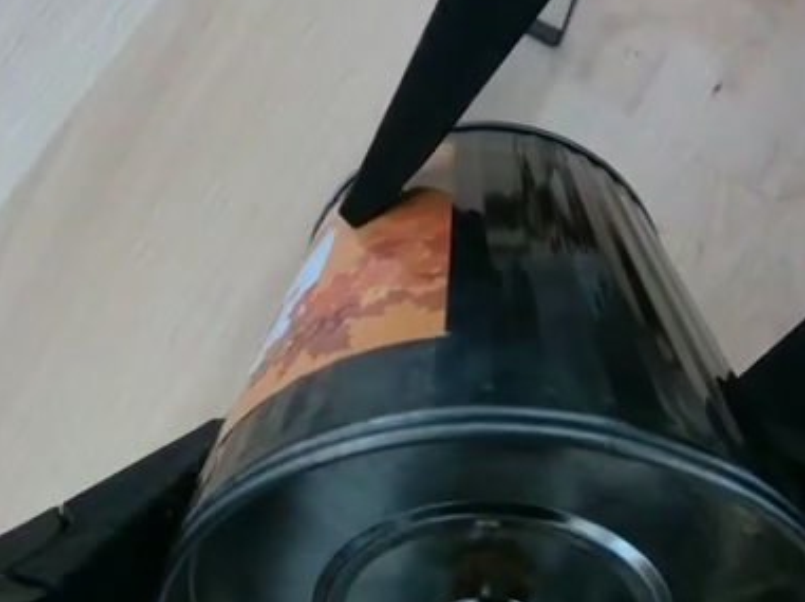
How far left/right must the TCP travel to sit in line with the orange label? In millimeters, please. Return JSON. Use signs: + is left.
=> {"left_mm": 15}
To center the gripper's aim on the orange label, which vertical direction in the camera picture? Return JSON.
=> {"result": "up"}
